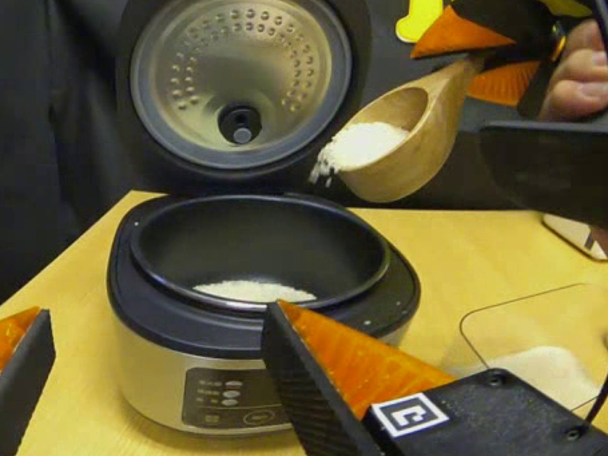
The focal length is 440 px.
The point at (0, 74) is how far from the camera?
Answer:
64.5 cm.
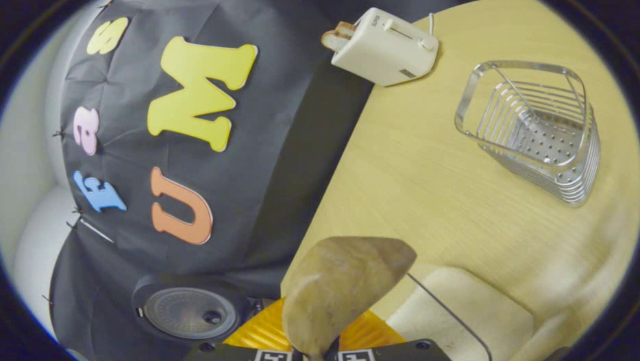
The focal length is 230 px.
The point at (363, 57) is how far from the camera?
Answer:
38.0 cm.
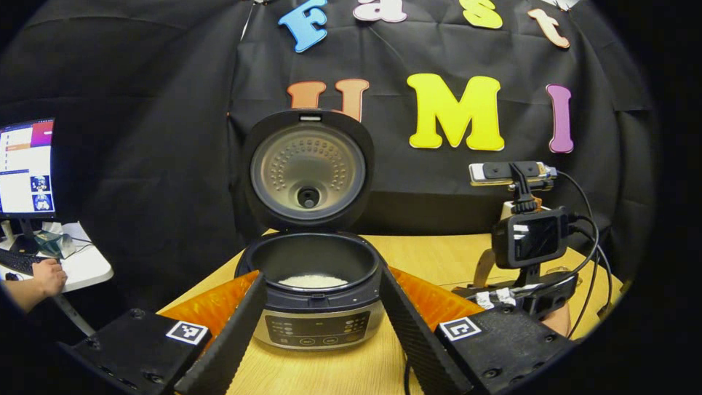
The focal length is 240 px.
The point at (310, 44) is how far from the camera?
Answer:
73.2 cm.
